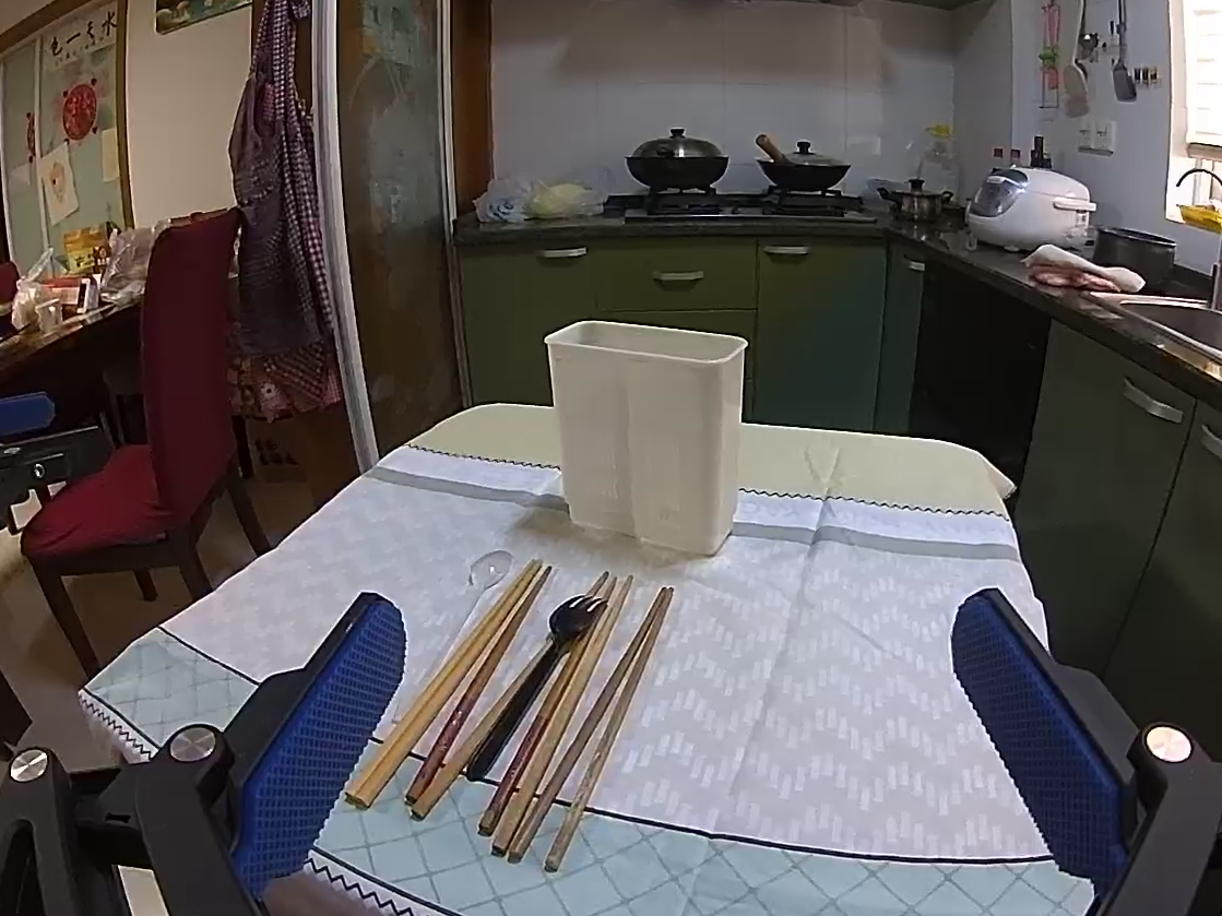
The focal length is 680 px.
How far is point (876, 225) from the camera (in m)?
1.873
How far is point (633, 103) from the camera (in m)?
2.183
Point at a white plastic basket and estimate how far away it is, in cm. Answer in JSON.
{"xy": [648, 403], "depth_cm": 46.9}
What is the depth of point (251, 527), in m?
1.458
